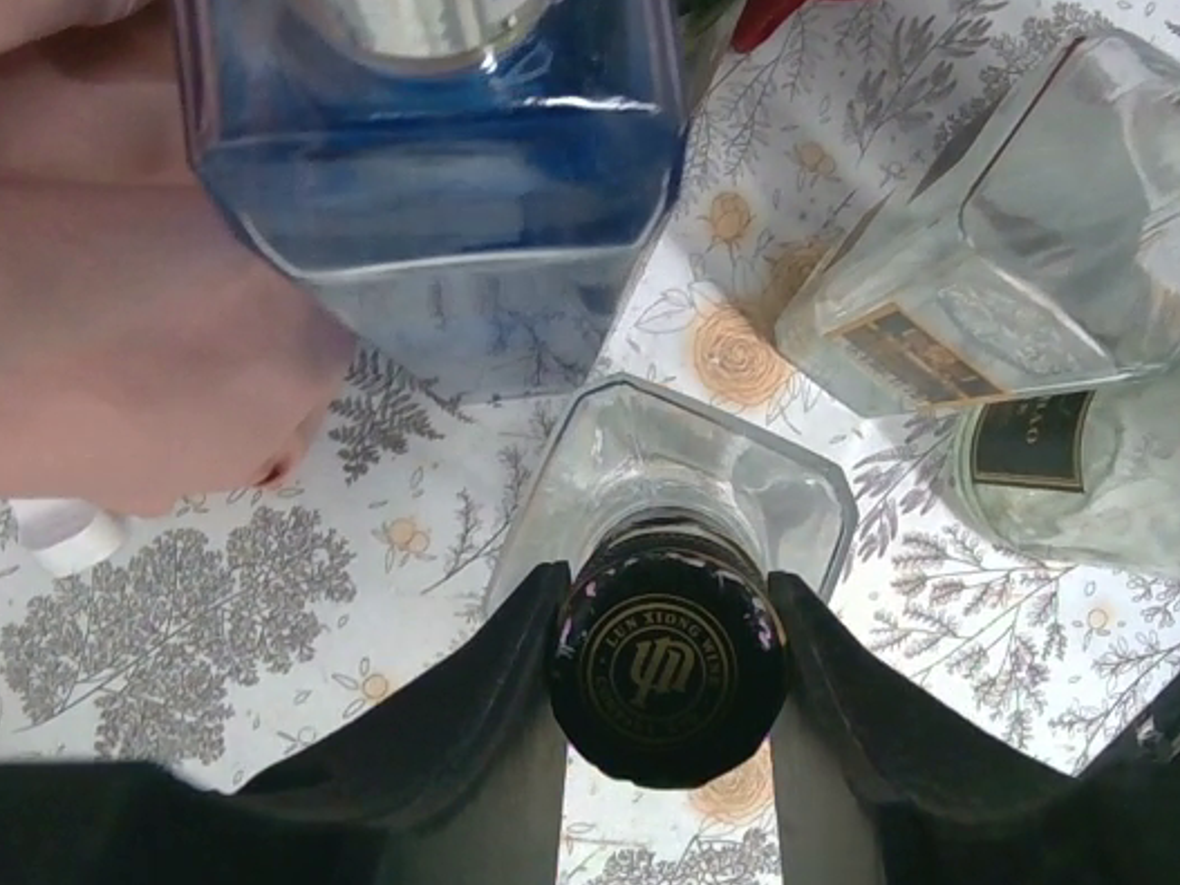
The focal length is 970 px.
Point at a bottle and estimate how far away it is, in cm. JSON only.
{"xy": [431, 57], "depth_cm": 9.8}
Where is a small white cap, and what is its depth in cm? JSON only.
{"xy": [75, 534], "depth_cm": 33.0}
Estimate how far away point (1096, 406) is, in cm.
29.7
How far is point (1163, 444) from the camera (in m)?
0.274
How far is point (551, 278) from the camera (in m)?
0.159
